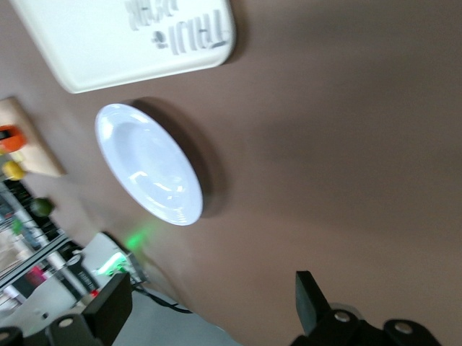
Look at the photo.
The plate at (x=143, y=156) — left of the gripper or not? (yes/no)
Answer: Yes.
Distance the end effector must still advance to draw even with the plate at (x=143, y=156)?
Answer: 312 mm.
